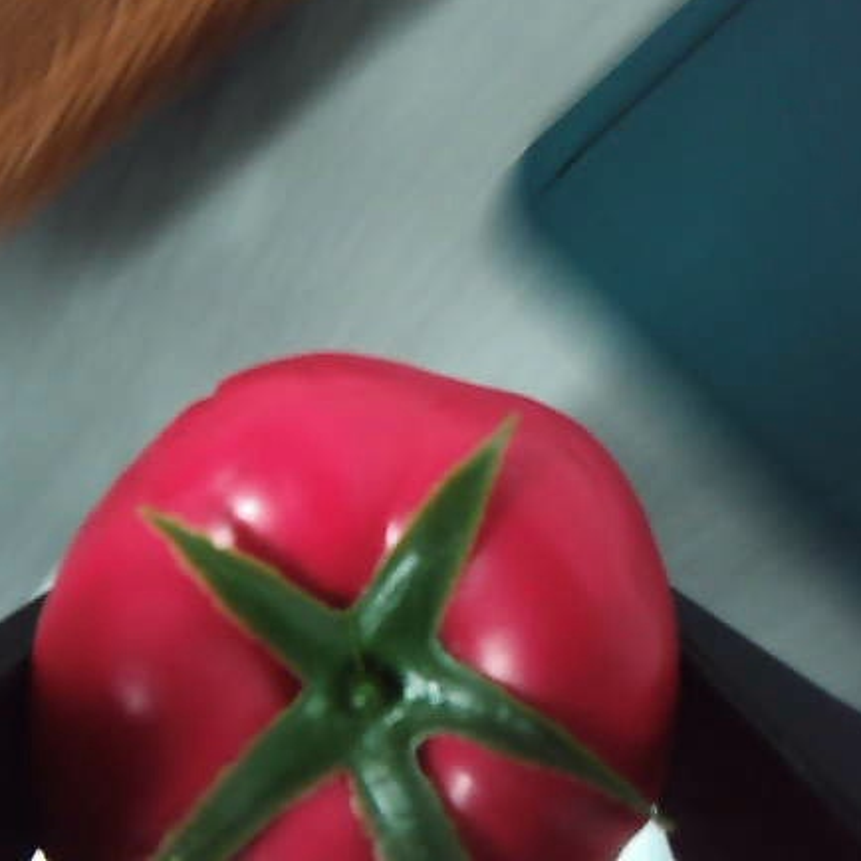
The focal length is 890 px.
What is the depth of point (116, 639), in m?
0.088
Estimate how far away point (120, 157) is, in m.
0.273
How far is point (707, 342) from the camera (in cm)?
23.6
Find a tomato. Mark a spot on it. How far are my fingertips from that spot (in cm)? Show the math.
Where the fingertips would meet: pixel (356, 596), depth ≈ 12.3 cm
Tomato: pixel (362, 614), depth ≈ 8.5 cm
Ahead = object depth − fingertip depth = 8.5 − 12.3 = -3.8 cm
Right of the fingertips ≈ 0.0 cm
Down from the fingertips ≈ -0.7 cm
Total distance = √(ahead² + right² + down²) = √((-3.8)² + 0.0² + (-0.7)²) = 3.9 cm
